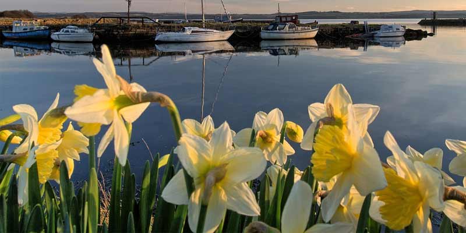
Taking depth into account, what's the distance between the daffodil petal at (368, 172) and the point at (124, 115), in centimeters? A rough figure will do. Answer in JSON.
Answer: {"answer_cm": 19}
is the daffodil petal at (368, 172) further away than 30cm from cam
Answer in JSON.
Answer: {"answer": true}
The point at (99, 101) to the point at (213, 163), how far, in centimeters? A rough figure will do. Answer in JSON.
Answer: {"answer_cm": 10}
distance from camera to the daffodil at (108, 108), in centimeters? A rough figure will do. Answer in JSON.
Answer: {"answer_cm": 43}
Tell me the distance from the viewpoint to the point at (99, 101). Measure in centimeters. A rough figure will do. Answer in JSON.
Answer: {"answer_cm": 42}
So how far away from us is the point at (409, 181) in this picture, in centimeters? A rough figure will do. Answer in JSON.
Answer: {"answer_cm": 43}
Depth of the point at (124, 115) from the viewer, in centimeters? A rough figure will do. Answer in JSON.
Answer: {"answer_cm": 43}
